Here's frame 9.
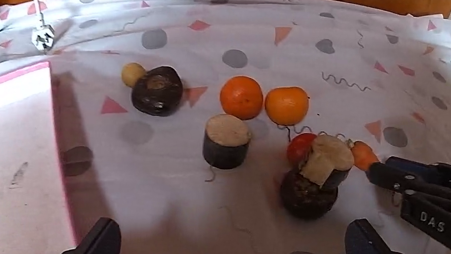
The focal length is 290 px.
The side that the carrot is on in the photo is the right.
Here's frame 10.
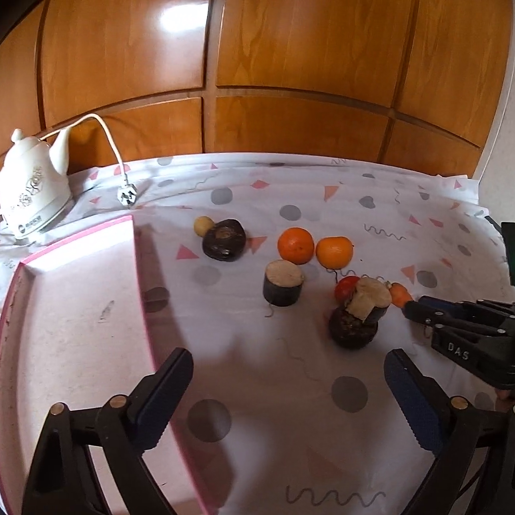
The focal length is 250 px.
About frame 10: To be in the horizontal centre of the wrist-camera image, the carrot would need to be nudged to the left.
